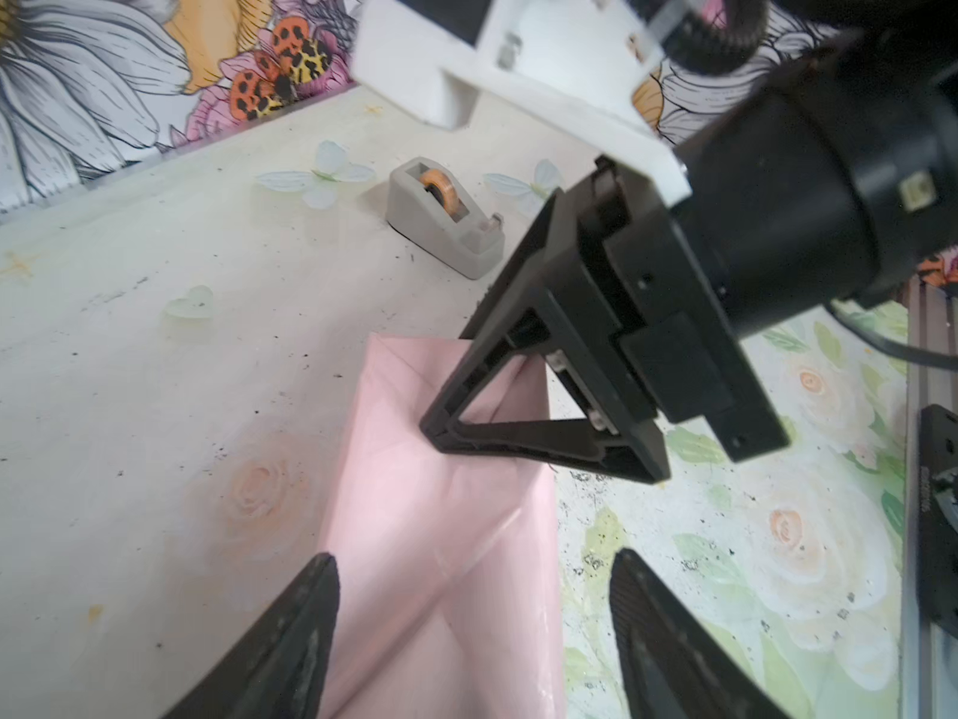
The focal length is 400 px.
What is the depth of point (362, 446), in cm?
14.9
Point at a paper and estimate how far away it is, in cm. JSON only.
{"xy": [445, 498], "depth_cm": 14.3}
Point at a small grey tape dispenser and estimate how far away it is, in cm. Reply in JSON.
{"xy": [445, 217], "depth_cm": 36.9}
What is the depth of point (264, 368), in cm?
30.1
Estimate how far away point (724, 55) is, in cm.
10.1
